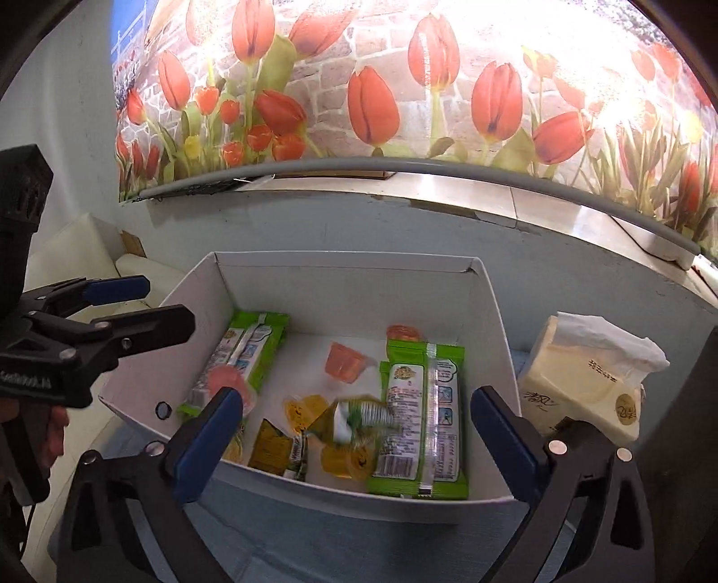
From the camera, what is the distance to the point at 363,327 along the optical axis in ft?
1.01

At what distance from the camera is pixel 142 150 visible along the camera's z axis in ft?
1.33

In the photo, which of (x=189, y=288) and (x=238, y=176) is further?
(x=238, y=176)

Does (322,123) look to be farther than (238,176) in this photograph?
No

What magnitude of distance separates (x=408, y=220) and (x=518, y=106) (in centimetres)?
21.3

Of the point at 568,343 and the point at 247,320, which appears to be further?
the point at 247,320

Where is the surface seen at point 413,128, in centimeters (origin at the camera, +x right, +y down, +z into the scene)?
(6.8, -20.8, 26.2)

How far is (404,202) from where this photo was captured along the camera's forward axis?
1.122 feet

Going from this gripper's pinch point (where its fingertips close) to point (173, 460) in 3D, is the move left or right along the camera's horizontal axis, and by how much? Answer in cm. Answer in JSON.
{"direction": "left", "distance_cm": 5.4}

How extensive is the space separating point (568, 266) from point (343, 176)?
367mm

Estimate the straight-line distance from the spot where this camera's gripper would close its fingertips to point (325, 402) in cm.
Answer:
13.0

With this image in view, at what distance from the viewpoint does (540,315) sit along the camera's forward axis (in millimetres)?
333

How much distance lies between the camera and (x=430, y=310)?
27.5cm

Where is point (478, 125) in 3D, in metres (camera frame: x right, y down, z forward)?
(0.137, -0.203, 0.231)

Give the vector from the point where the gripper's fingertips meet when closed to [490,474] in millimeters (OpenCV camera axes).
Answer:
(88, 71, 11)

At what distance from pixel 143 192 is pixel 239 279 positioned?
46.2 centimetres

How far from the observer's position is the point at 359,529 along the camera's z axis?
17.2cm

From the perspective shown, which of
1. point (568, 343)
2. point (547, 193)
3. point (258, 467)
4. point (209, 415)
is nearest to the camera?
point (209, 415)

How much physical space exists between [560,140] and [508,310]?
9.76 inches

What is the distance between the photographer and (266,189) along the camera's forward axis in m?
0.43

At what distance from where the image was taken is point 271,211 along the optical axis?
0.45 m

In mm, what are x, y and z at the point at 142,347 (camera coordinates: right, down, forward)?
(-91, 16, 93)

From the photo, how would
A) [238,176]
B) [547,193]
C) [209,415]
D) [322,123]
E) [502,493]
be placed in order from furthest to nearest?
1. [238,176]
2. [322,123]
3. [547,193]
4. [502,493]
5. [209,415]

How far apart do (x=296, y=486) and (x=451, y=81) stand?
1.199 feet

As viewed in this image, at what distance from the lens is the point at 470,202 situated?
1.051ft

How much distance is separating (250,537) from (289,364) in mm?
191

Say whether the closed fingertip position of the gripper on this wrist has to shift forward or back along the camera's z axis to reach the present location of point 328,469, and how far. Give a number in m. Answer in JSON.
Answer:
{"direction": "forward", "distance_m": 0.070}
